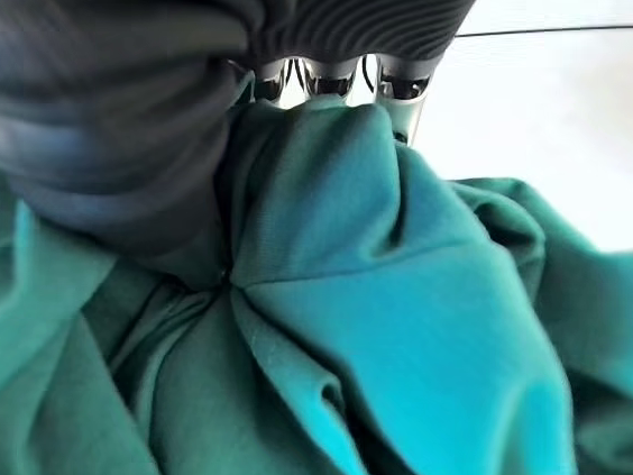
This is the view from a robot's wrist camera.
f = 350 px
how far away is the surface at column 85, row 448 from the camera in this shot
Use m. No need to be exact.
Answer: 0.06
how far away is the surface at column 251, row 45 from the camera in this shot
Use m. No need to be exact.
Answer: 0.07
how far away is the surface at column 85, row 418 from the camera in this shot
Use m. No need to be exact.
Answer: 0.06
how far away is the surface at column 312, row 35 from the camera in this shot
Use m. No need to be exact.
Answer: 0.07
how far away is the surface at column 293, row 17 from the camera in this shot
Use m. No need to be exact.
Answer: 0.06
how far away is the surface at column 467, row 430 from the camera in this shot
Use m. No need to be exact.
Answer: 0.06
